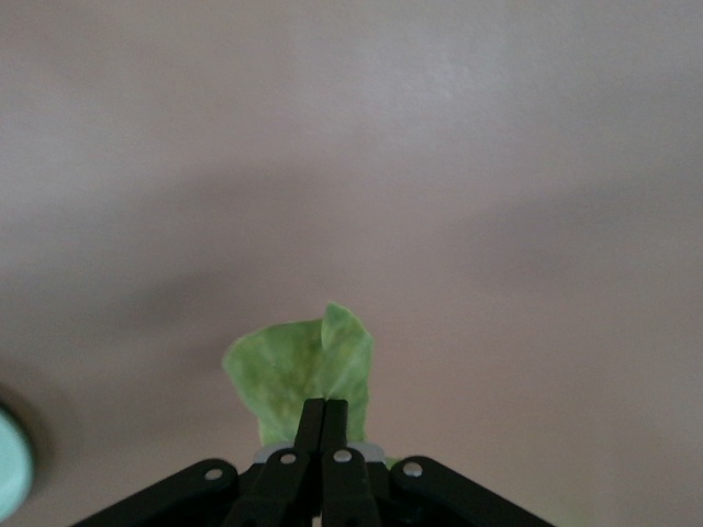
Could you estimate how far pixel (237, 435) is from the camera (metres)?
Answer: 0.508 metres.
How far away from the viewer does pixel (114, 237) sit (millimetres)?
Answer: 429 millimetres.
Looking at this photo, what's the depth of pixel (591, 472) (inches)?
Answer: 22.6 inches.
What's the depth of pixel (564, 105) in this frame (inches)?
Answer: 16.9 inches.
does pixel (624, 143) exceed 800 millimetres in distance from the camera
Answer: No.
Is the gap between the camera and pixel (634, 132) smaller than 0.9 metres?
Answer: Yes.
